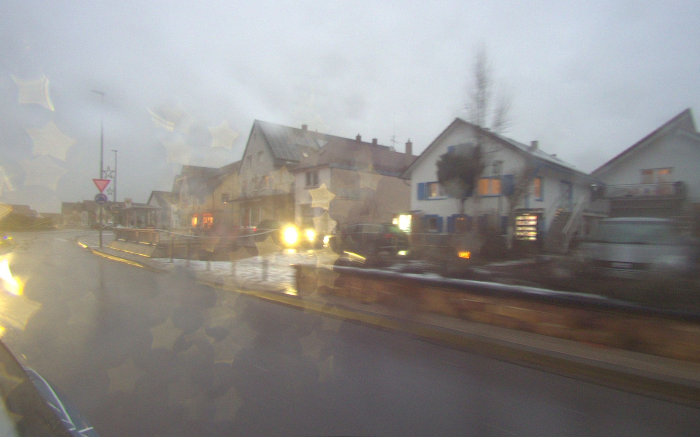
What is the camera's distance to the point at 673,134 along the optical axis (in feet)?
85.9

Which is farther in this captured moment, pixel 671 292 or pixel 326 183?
pixel 326 183

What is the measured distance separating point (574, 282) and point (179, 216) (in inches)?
2895

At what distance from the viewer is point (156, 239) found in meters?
14.2

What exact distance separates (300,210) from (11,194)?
20.5 metres

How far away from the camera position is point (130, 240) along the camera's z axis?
1700 centimetres

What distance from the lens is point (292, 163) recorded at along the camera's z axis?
3798cm

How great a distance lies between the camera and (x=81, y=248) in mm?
21574

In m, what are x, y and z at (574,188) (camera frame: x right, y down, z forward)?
(16.15, -2.01, 25.58)

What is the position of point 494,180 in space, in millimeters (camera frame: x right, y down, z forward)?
(7672, -1830, 18592)

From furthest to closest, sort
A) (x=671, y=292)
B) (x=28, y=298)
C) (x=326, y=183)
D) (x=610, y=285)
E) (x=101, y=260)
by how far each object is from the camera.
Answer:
(x=326, y=183), (x=101, y=260), (x=28, y=298), (x=610, y=285), (x=671, y=292)

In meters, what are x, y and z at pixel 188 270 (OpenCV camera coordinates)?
(-4.82, 1.59, 11.22)

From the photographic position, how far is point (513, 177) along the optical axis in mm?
20275

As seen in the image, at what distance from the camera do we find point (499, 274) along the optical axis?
553cm

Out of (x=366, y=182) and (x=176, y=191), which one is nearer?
(x=366, y=182)

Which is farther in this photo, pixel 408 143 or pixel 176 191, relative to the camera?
pixel 176 191

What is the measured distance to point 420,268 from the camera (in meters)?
6.26

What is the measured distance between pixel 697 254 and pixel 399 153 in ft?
120

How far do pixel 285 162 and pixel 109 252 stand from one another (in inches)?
881

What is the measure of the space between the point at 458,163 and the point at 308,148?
24785mm

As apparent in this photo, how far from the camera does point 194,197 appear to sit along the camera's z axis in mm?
65021

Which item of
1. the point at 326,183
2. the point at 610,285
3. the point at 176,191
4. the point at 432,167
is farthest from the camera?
the point at 176,191

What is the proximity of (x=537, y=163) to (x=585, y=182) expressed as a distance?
11388 millimetres
